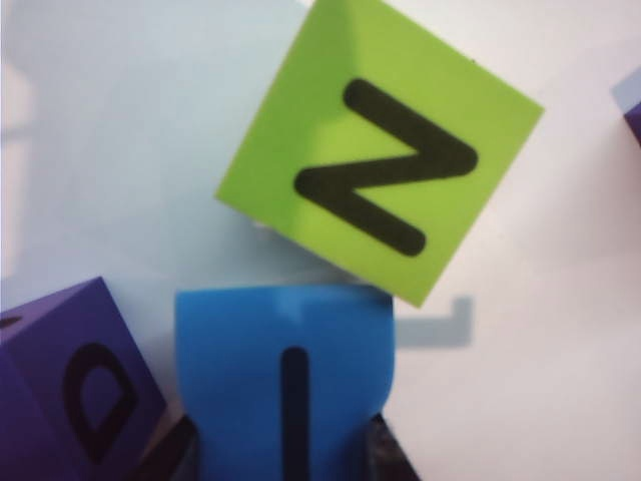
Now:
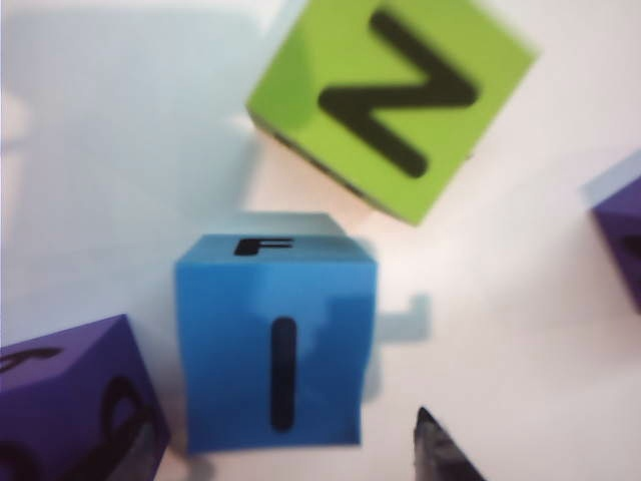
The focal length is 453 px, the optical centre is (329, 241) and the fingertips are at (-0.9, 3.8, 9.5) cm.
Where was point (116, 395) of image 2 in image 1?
[89, 364]
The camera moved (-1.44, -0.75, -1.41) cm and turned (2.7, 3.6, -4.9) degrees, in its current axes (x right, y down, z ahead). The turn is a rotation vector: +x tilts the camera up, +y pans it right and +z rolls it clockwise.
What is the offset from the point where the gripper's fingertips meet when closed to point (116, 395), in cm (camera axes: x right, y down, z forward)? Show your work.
Same point in image 1: (89, 364)
Lens distortion: small
Corrected for the turn = (89, 364) rotated by (-2.7, -3.6, 4.9) degrees = (36, 369)
Disparity in x = 36 - 116 = -80 px
Pixels from centre = 36 - 329 = -293 px
Depth = (focal length * move right - pixels from centre * move ahead) / disparity = (453 * (-1.44) - (-293) * (-1.41)) / (-80) = (-652.32 - 413.13) / (-80) = -1065.45 / (-80) = 13.3 cm
Right of the camera = (x - centre x) * depth / focal length = (116 - 329) * 13.3 / 453 = -6.3 cm
Down from the camera = (y - centre y) * depth / focal length = (395 - 241) * 13.3 / 453 = 4.5 cm
Offset = (right, down, depth) - fingertips = (-6.3, 4.5, 13.3) - (-0.9, 3.8, 9.5) = (-5.4, 0.7, 3.8) cm
Between the fingers? no
